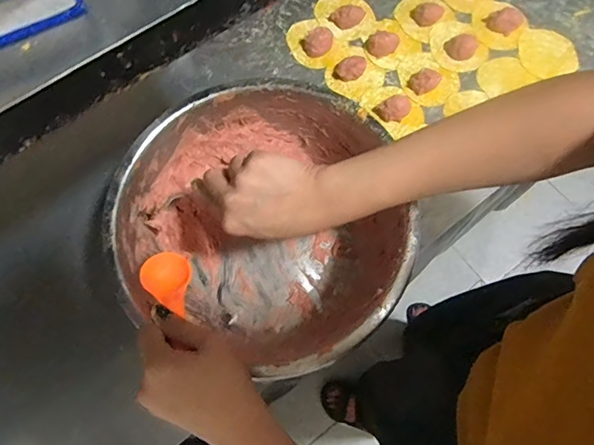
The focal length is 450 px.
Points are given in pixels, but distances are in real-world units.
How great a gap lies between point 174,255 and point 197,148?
0.149 meters

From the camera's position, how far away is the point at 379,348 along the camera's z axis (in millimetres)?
1323

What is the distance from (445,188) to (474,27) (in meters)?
0.390

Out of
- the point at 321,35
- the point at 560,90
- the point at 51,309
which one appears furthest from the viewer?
the point at 321,35

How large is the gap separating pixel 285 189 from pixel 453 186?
129mm

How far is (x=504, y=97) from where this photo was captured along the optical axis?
1.083 feet

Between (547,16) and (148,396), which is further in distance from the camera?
(547,16)

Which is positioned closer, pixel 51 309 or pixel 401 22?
pixel 51 309

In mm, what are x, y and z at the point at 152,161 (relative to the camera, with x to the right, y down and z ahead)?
(-150, -63, 462)

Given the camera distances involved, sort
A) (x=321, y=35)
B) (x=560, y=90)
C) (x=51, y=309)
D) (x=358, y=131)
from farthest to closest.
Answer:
(x=321, y=35) > (x=51, y=309) > (x=358, y=131) > (x=560, y=90)

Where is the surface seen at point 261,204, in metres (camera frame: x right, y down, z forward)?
(-0.028, -0.014, 0.357)

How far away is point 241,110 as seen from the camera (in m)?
0.487

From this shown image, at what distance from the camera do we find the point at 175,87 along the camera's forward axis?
591 millimetres

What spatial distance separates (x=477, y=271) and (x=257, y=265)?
1.004 metres

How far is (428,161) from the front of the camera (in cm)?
33.7

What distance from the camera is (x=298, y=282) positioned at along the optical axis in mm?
514

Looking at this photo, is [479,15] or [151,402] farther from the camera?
[479,15]

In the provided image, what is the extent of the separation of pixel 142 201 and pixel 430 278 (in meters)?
1.130

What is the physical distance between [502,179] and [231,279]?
0.312 metres

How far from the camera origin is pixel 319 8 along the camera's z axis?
0.642 meters

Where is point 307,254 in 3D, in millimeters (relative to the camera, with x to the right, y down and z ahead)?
(12, 38, 524)

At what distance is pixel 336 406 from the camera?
3.900 ft

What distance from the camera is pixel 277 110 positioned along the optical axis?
489mm
